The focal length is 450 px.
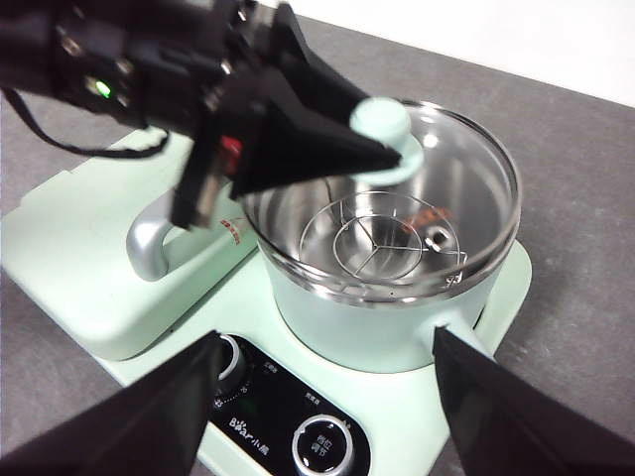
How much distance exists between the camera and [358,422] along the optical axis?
0.854 feet

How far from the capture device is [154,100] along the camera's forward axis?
0.194m

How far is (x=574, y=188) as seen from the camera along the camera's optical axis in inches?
17.55

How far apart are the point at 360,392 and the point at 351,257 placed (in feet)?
0.289

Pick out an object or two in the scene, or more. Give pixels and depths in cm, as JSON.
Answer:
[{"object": "steel rack", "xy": [377, 241], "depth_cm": 31.3}]

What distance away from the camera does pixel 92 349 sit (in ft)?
0.936

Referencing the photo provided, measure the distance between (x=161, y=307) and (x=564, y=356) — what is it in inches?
11.44

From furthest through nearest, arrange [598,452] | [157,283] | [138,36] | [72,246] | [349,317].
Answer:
[72,246] → [157,283] → [349,317] → [138,36] → [598,452]

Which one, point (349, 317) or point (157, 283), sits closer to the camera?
point (349, 317)

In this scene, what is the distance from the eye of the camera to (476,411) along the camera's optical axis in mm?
92

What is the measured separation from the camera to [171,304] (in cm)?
29.6

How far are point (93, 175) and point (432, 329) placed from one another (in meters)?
0.297

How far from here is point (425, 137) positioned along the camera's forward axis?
0.964ft

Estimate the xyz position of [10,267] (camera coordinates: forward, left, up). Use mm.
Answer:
(312, 219, -21)

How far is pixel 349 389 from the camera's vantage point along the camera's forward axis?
0.273 metres

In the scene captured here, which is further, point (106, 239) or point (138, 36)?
point (106, 239)

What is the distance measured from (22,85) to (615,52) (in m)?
0.573

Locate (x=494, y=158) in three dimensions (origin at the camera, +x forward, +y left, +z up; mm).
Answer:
(268, -101, 47)
